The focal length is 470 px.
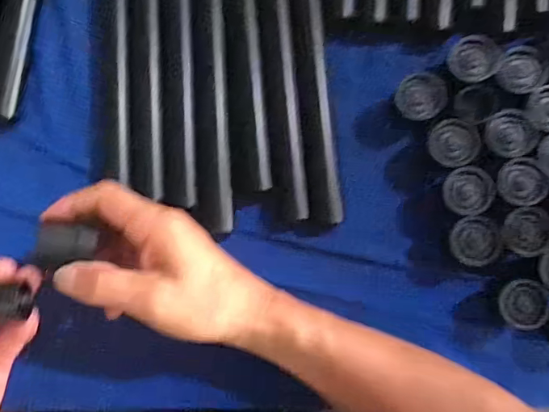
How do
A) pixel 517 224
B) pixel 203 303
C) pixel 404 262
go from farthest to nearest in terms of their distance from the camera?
pixel 404 262
pixel 517 224
pixel 203 303

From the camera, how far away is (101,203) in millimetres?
287

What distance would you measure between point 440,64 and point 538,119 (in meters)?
0.079

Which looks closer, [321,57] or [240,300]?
[240,300]

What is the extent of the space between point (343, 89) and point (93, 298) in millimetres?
229

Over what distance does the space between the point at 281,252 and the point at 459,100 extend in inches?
6.88

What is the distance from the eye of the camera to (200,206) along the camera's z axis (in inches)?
13.72

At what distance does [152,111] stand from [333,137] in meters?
0.141

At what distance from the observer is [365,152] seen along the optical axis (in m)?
0.352

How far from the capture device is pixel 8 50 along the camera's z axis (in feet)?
1.198

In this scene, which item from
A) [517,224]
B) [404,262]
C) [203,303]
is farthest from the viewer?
[404,262]

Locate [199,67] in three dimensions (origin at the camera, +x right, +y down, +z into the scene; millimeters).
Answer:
(-58, -107, 361)

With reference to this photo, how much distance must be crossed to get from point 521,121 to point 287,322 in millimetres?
220

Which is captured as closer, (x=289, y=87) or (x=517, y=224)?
(x=517, y=224)

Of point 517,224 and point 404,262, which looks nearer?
point 517,224

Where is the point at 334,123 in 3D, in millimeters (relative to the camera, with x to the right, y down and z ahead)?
(46, -63, 353)

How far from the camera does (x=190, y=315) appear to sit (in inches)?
10.69

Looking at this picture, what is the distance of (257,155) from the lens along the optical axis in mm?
353

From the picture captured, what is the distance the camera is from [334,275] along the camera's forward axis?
1.234 feet

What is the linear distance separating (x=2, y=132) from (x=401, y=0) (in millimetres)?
328

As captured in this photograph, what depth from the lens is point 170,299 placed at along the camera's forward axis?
268 mm

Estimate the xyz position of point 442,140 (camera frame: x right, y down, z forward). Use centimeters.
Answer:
(12.1, -4.8, 33.6)

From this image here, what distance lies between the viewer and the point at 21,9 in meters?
0.367
